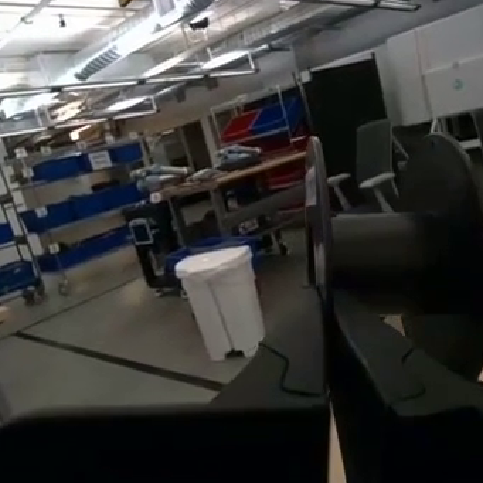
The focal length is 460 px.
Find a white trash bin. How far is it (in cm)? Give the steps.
Location: (214, 272)
Edges: (211, 251), (228, 351)
Size in the image = √((228 - 211)² + (351 - 251)²) = 101 px
Physical size ≈ 60.7 cm
Depth = focal length × physical size / size in the image = 460 × 60.7 / 101 = 276.5 cm
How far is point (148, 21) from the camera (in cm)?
482.5
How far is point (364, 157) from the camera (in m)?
3.124
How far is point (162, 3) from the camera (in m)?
4.550
